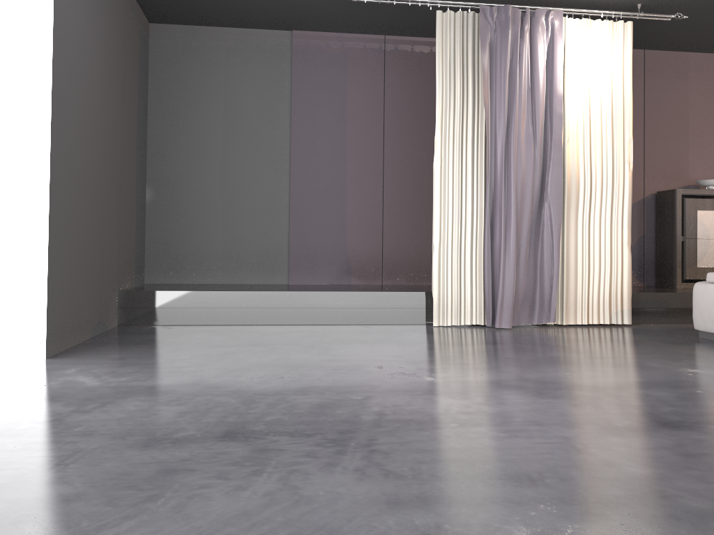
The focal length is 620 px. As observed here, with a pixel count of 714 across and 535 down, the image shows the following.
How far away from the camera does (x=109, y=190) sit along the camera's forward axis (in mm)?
4997

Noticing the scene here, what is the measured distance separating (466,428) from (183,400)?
1249 mm

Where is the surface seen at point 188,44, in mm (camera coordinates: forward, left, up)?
(6445, 1757, 2014)

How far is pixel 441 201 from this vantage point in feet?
18.3

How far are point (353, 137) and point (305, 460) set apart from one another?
4.97m

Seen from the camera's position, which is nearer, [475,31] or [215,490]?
[215,490]

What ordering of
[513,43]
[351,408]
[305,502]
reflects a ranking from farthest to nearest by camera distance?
[513,43]
[351,408]
[305,502]

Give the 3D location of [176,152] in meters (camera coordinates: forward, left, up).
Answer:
(6.41, 1.88, 0.88)

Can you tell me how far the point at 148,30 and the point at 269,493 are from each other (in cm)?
579

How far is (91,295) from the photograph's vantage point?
4.57 meters

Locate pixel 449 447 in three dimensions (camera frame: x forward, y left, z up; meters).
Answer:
(2.13, -0.32, -0.73)

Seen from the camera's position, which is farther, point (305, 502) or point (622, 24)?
point (622, 24)

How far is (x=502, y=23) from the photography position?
5.47 m

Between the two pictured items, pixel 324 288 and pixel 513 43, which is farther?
pixel 324 288

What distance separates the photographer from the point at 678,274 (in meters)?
6.61

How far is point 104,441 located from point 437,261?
3.75 meters

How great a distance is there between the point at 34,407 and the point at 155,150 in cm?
420

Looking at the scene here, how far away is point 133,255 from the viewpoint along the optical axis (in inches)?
231

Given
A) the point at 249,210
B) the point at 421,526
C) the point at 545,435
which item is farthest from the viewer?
the point at 249,210

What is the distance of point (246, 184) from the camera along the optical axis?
255 inches

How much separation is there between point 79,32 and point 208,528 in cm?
376

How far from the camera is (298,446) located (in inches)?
83.2

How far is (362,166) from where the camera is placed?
6.62 metres
